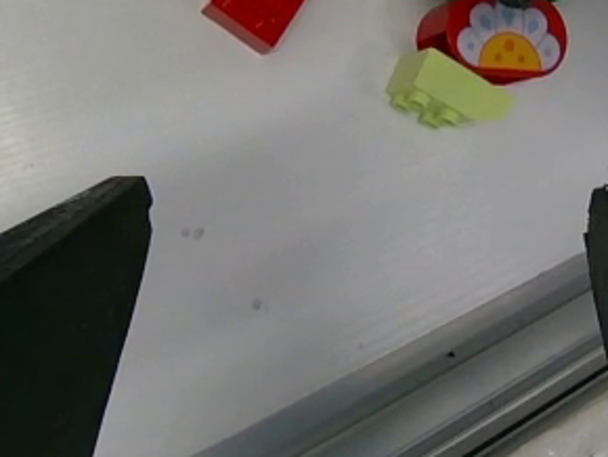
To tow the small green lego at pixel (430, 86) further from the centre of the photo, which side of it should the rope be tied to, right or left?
right
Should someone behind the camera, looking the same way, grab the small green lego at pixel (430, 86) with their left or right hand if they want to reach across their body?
left
